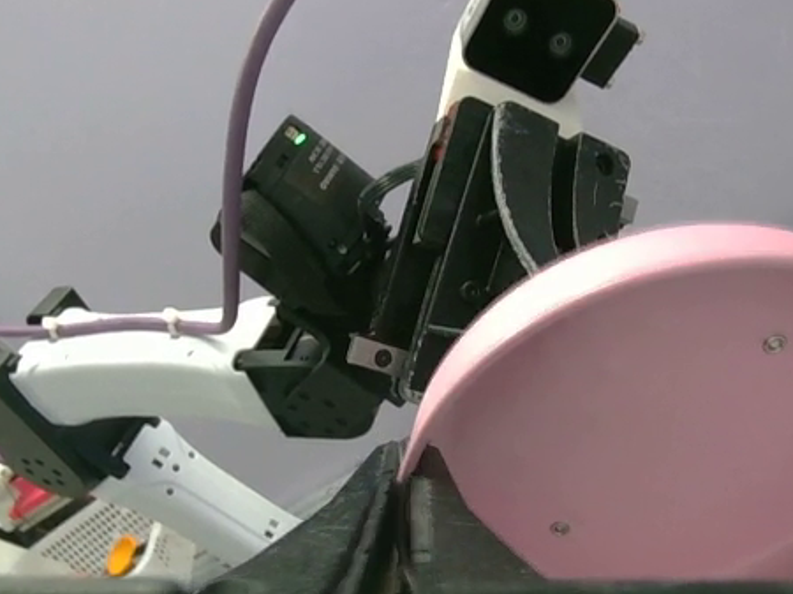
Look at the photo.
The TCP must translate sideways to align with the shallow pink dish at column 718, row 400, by 6.6 cm to the right.
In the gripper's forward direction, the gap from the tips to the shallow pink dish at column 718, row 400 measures 0.9 cm.
